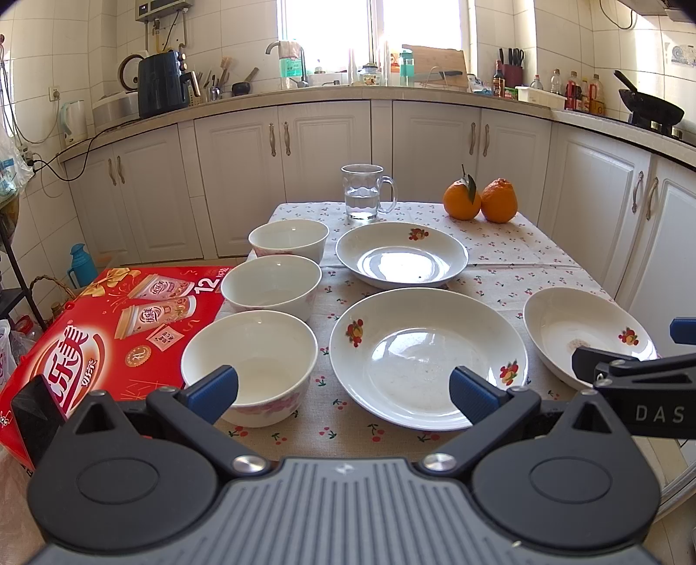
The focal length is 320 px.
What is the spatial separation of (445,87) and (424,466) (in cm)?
179.6

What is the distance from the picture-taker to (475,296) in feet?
1.29

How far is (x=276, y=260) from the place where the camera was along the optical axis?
1.249 ft

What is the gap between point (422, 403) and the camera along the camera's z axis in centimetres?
25.6

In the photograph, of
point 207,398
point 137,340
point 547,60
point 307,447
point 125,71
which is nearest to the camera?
point 207,398

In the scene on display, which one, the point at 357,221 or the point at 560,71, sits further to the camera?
the point at 560,71

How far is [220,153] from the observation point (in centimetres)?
121.9

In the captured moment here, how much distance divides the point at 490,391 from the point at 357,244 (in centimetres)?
39.5

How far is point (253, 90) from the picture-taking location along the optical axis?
146.7cm

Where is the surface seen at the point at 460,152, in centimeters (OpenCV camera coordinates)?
(49.4, -59.5, 122.5)

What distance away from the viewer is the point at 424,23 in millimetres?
1329

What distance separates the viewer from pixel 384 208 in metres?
0.67

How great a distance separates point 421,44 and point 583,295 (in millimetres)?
1769

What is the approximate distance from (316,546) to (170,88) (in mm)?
1587

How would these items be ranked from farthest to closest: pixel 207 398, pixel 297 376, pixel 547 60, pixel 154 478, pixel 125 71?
pixel 125 71 > pixel 547 60 > pixel 297 376 > pixel 207 398 > pixel 154 478

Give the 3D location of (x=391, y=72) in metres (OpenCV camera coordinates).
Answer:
(0.243, -1.145, 1.394)

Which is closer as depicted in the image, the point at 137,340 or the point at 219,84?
the point at 137,340

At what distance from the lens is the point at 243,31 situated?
126.8cm

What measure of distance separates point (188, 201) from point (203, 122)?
378 millimetres

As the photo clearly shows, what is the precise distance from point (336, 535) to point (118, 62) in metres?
2.24

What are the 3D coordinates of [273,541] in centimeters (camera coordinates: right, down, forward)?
(-1.1, 4.0, 3.9)

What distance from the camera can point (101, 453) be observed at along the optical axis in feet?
0.17

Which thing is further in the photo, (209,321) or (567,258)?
(567,258)
